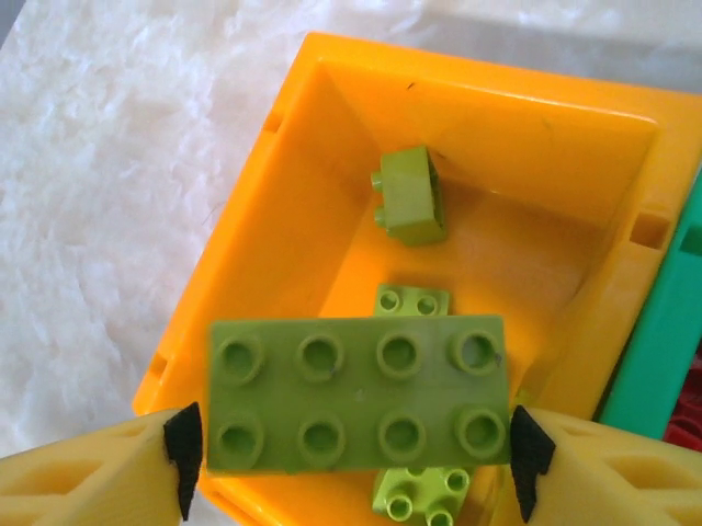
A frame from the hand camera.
Can you tell how far the spot at (x=408, y=452) is from the camera, in metres? -> 0.086
Is the camera more than 0.2 m away from the green brick at (x=357, y=395)? Write 1 for yes and 0 for no. -> 0
What's the camera depth reading for the spot at (x=293, y=183), in metres? -> 0.157
how far away is the spot at (x=592, y=164) from the camera in this shot
Measure in metres. -> 0.127
Between the spot at (x=538, y=322) and the spot at (x=642, y=457), which is further from where the shot was taken? -> spot at (x=538, y=322)
